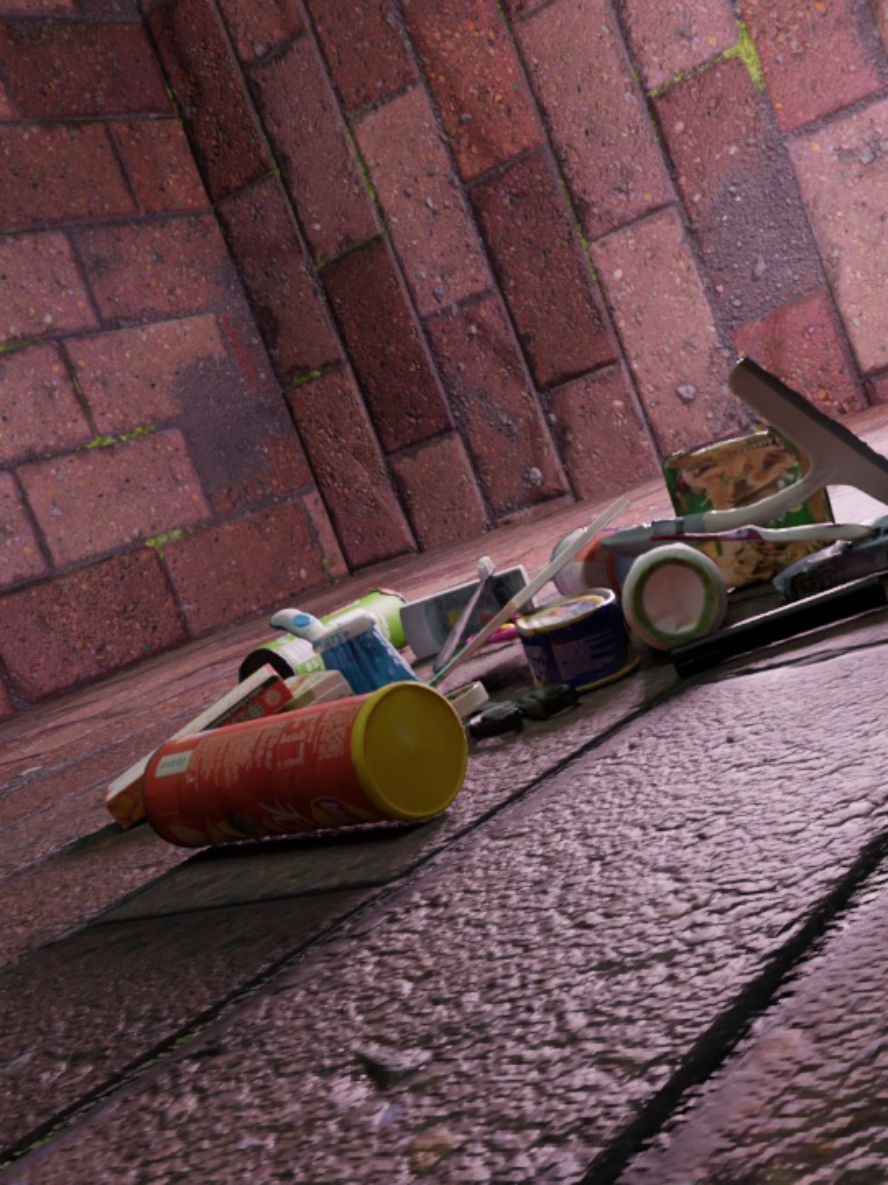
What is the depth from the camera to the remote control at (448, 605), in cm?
147.4
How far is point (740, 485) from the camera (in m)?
1.141
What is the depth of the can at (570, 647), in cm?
103.2
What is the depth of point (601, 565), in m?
1.258
